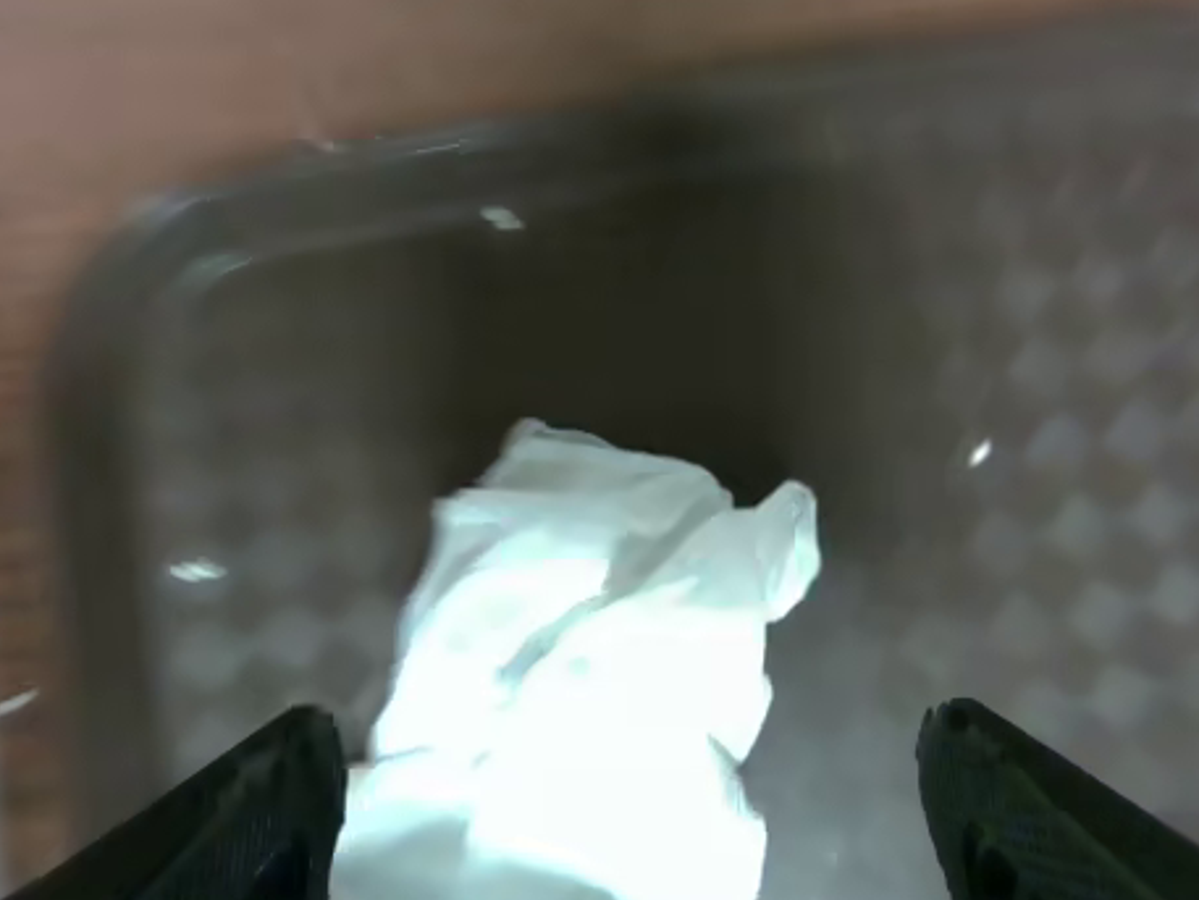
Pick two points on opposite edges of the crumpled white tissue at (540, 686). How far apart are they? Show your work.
Actual span ≈ 7.1 cm
Opposite edges: (398, 660), (759, 727)
Span in the image = √((759 − 398)² + (727 − 660)²) = 367 px
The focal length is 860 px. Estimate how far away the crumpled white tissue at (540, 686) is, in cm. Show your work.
Distance = focal length × actual span / span in the image = 860 × 7.1 / 367 = 16.6 cm
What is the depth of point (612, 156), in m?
0.194
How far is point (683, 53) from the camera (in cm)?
19.8
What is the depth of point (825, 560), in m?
0.182
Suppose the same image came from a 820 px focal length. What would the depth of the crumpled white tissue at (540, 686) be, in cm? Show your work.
Distance = focal length × actual span / span in the image = 820 × 7.1 / 367 = 15.9 cm
